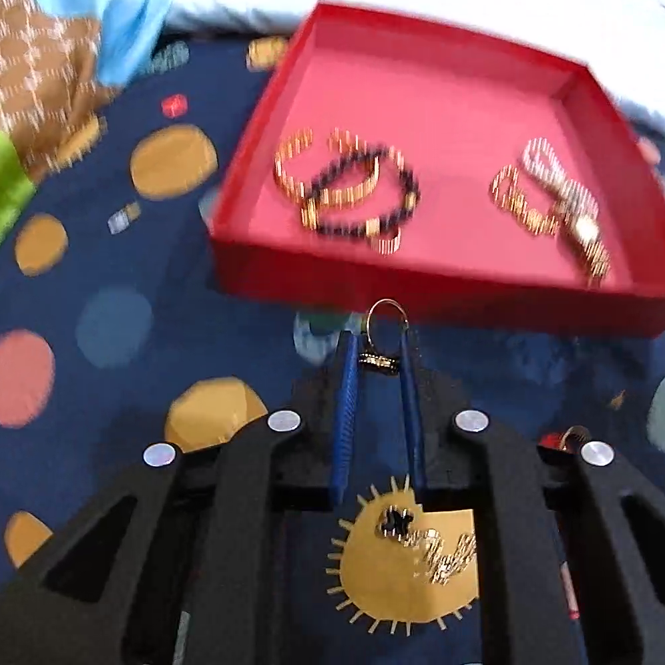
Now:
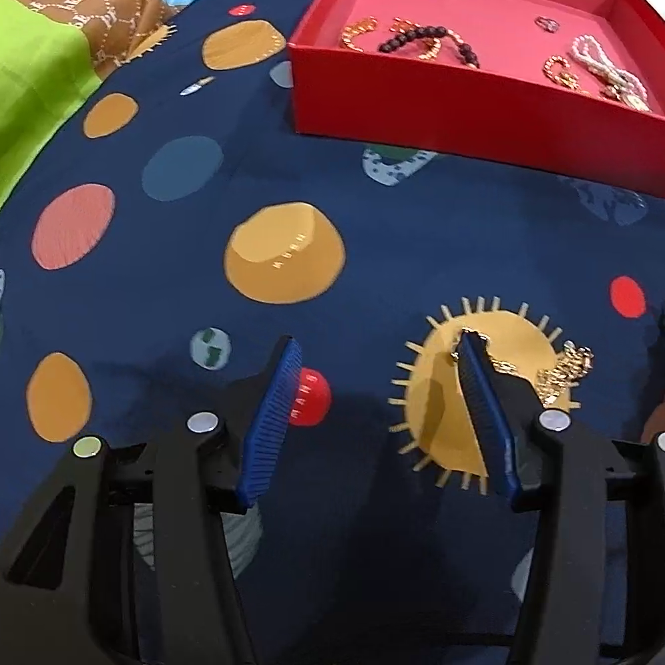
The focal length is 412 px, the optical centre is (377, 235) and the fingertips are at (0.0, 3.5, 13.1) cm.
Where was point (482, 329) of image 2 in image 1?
[407, 506]
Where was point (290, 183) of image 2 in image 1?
[220, 356]
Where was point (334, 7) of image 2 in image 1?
[265, 130]
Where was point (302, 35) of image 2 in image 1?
[226, 198]
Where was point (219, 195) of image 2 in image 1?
[150, 368]
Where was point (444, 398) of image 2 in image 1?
[374, 563]
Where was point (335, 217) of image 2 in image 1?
[265, 396]
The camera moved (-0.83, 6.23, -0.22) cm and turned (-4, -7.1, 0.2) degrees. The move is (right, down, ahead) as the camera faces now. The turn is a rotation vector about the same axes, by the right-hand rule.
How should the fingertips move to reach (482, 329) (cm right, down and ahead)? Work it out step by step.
Same point in image 1: (407, 506)
Lens distortion: too large to triangulate
Depth ≈ 14.3 cm
Right of the camera ≈ 3.8 cm
Down from the camera ≈ 3.4 cm
Offset = (right, down, depth) - fingertips = (3.8, 3.4, 14.3) - (0.0, 3.5, 13.1) = (3.8, -0.1, 1.2) cm
Between the fingers? maybe
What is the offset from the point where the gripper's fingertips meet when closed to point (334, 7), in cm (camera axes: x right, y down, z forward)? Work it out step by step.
Same point in image 1: (265, 130)
Lens distortion: too large to triangulate
Depth ≈ 20.7 cm
Right of the camera ≈ -2.4 cm
Down from the camera ≈ -13.0 cm
Offset = (right, down, depth) - fingertips = (-2.4, -13.0, 20.7) - (0.0, 3.5, 13.1) = (-2.4, -16.5, 7.6) cm
Between the fingers? no
